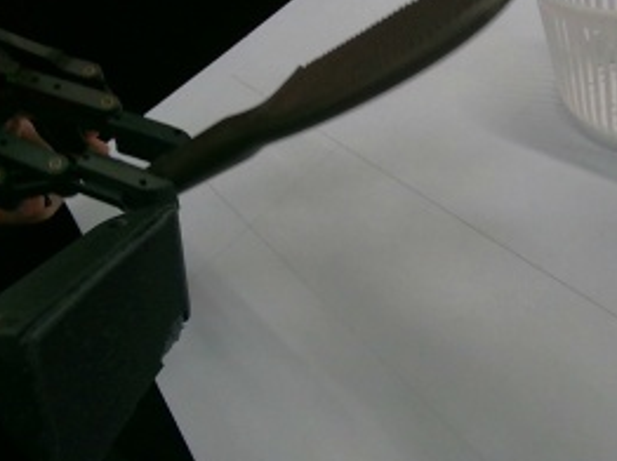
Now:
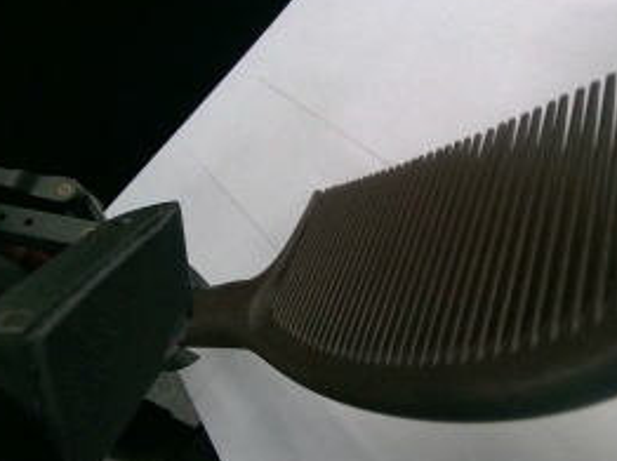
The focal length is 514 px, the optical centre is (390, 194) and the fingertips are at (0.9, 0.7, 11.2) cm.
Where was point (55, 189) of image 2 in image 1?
[82, 68]
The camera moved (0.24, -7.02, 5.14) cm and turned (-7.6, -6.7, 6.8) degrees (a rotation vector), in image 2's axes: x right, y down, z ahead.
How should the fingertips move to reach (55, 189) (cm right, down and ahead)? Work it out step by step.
In image 1: (82, 68)
Lens distortion: small
Corrected for the turn = (82, 68) rotated by (7.6, 6.7, -6.8) degrees = (133, 37)
Shift in y = 37 - 189 = -152 px
Pixels from centre = 37 - 194 = -157 px
Depth = (focal length × move down - pixels from centre × move ahead) / shift = (514 × (-7.02) - (-157) × 5.14) / (-152) = (-3608.28 - (-806.98)) / (-152) = -2801.3 / (-152) = 18.4 cm
Right of the camera = (x - centre x) × depth / focal length = (55 - 390) × 18.4 / 514 = -12.0 cm
Down from the camera = (y - centre y) × depth / focal length = (189 - 194) × 18.4 / 514 = -0.2 cm
From the fingertips = (right, down, depth) - fingertips = (-12.0, -0.2, 18.4) - (0.9, 0.7, 11.2) = (-12.9, -0.9, 7.2) cm
Would closing now pinch that exact spot? no
